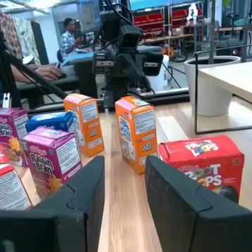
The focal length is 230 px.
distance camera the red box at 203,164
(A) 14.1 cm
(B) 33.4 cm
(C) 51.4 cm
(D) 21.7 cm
D
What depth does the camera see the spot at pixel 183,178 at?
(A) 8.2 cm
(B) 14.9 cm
A
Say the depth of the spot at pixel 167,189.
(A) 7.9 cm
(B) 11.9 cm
A
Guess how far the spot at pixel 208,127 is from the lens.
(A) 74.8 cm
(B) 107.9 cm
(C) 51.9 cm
C
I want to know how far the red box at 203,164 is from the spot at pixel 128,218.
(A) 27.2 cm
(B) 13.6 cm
B
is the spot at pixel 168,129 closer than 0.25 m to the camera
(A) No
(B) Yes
A
